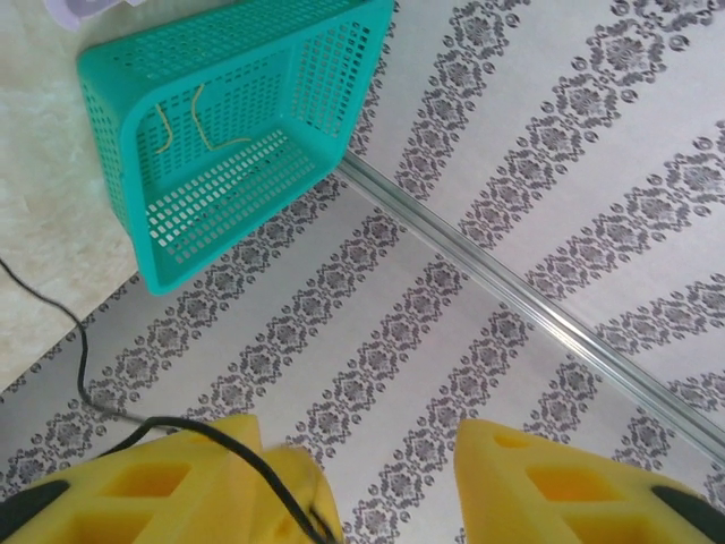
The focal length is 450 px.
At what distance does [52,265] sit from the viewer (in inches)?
18.73

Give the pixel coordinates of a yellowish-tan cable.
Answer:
(197, 120)

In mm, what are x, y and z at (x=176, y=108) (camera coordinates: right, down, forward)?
(-189, -177, 468)

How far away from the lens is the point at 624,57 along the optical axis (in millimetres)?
397

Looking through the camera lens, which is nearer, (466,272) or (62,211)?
(62,211)

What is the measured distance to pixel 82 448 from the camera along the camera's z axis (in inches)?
23.64

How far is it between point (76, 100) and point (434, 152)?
0.449 meters

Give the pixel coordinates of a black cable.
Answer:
(82, 363)

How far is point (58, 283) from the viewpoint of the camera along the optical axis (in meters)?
0.501

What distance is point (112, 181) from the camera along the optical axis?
428 mm

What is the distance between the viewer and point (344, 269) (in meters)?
0.740

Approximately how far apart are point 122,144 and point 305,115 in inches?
14.68

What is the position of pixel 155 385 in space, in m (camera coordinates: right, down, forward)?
(-0.288, 0.159, 0.641)

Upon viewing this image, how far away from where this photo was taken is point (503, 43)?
0.460m

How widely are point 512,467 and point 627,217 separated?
1.787ft

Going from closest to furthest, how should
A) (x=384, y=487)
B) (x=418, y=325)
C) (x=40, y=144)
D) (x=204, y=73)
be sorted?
(x=204, y=73) < (x=40, y=144) < (x=384, y=487) < (x=418, y=325)

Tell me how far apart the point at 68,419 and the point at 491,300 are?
659 millimetres

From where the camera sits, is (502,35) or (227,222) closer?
(502,35)

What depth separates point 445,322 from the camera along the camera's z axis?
72.6 cm
